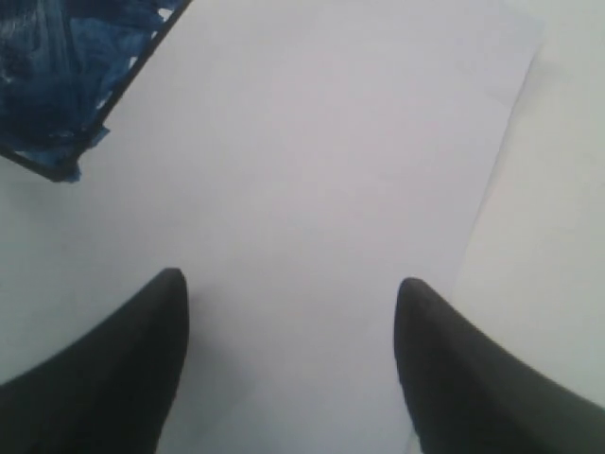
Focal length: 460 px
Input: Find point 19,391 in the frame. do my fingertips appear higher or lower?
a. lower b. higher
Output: b
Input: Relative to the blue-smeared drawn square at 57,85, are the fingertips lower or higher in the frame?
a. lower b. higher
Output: a
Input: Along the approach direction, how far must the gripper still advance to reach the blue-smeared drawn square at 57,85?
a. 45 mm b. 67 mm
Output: a
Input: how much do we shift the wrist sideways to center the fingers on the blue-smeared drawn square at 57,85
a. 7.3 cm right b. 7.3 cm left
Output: b
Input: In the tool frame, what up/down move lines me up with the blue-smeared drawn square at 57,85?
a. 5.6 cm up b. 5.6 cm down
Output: a
